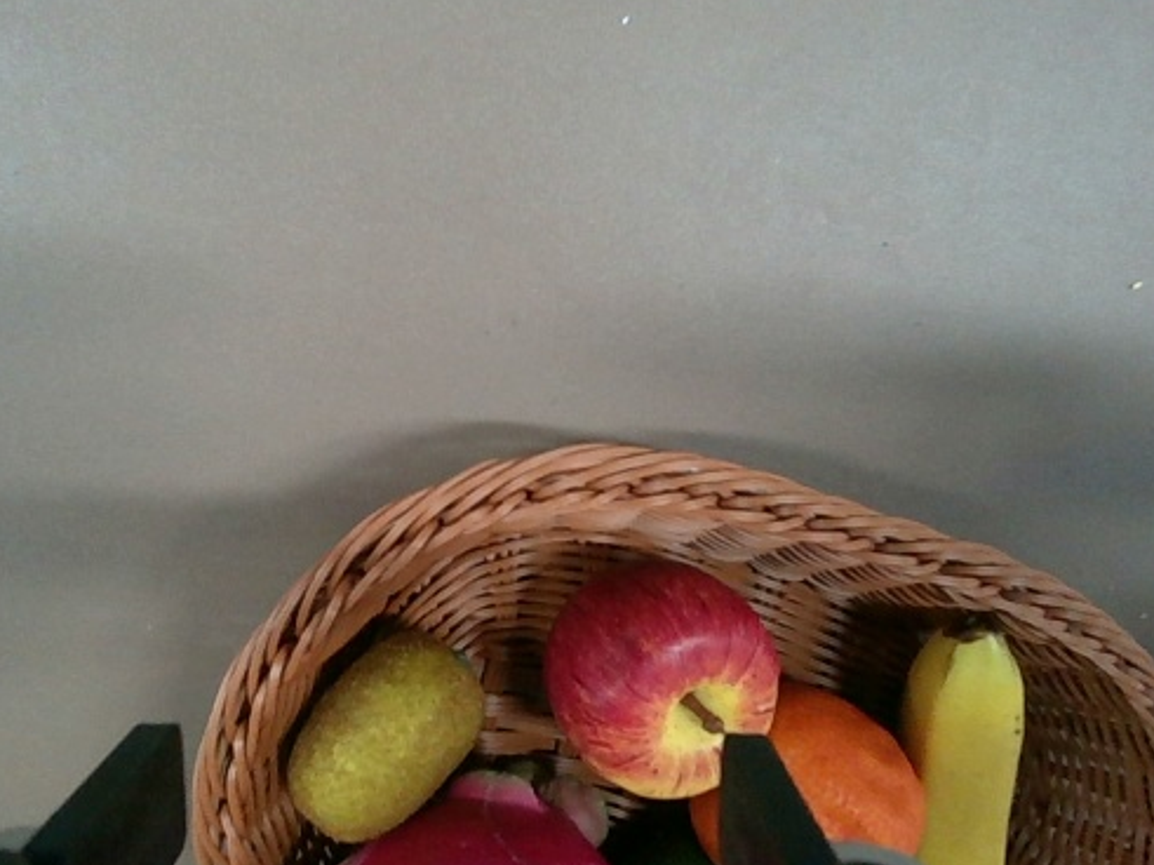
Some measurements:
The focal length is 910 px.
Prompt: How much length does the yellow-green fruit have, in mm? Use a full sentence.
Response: The estimated length of the yellow-green fruit is 65 mm.

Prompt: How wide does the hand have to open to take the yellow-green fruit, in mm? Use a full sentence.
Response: The estimated width of the yellow-green fruit is 45 mm.

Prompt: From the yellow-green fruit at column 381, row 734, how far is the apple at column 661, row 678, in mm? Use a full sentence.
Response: As the crow flies, the yellow-green fruit to the apple is 83 mm.

